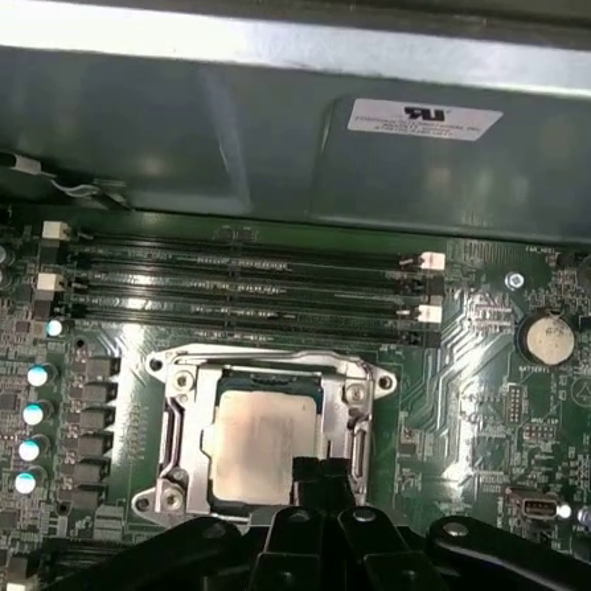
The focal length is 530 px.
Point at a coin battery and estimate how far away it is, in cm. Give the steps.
Pixel: (549, 339)
Opposite edges: (517, 328), (575, 347)
Size in pixels = sqrt((575 - 517)**2 + (347 - 328)**2) = 61 px
Physical size ~ 2.4 cm
Depth = focal length * physical size / size in pixels = 530 * 2.4 / 61 = 20.9 cm
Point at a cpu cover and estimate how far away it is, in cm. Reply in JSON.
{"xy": [181, 418], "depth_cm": 20.7}
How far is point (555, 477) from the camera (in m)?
0.214
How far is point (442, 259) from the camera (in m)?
0.204
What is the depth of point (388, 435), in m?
0.214
